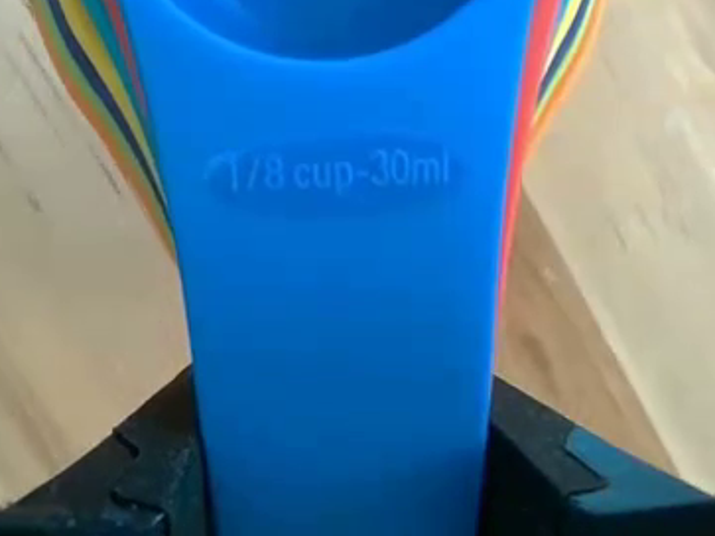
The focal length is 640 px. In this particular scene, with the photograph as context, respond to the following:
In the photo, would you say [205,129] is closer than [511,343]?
Yes

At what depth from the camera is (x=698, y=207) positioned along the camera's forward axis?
0.590 ft

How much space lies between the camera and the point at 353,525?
0.080 m

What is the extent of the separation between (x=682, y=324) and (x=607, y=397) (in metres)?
0.027

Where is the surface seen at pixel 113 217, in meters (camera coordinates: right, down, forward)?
(-0.063, -0.013, 0.157)

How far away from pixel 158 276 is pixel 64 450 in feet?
0.171

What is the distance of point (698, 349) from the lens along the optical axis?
0.182 m

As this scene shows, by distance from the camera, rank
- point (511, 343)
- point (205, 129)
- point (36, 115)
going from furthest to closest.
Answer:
1. point (511, 343)
2. point (36, 115)
3. point (205, 129)

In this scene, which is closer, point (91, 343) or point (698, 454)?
point (91, 343)

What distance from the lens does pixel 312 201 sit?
6.8cm

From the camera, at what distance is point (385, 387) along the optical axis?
74 mm

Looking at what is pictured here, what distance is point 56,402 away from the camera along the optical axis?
0.513 feet

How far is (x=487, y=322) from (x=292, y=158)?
0.028m

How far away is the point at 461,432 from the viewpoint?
0.077 m

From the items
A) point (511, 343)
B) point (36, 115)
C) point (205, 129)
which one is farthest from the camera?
point (511, 343)

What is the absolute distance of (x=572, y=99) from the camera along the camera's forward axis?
174 millimetres

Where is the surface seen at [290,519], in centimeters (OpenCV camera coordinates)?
(-0.8, 3.1, 7.8)

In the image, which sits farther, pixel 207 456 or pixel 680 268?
pixel 680 268

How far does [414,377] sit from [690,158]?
0.451ft

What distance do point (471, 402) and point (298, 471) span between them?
0.022m

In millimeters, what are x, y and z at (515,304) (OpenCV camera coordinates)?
(40, 9, 174)

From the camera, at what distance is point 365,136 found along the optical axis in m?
0.067
